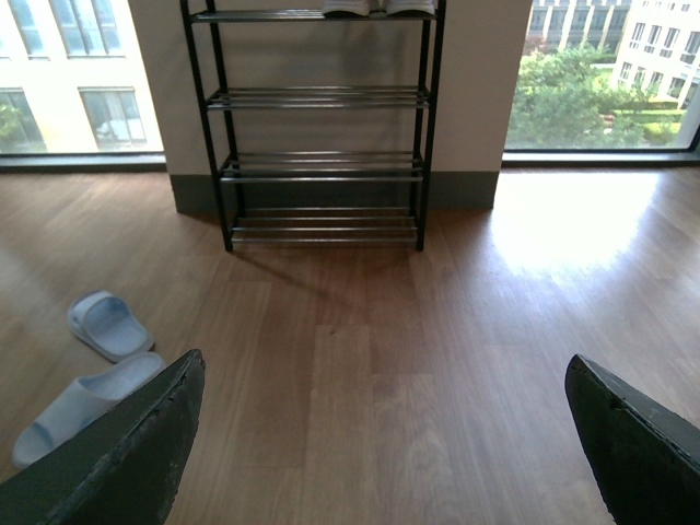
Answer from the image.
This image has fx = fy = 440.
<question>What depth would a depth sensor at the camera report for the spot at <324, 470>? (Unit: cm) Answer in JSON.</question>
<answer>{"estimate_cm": 61.4}</answer>
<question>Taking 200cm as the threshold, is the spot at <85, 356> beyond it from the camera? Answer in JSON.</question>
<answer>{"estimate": false}</answer>
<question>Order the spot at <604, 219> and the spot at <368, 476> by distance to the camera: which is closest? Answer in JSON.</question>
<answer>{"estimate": "spot at <368, 476>"}</answer>
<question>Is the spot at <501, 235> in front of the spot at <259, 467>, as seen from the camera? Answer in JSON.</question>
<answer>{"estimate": false}</answer>
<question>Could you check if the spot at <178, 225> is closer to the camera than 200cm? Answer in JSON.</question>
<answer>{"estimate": true}</answer>
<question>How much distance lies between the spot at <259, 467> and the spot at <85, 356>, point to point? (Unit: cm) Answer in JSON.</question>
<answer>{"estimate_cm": 41.3}</answer>
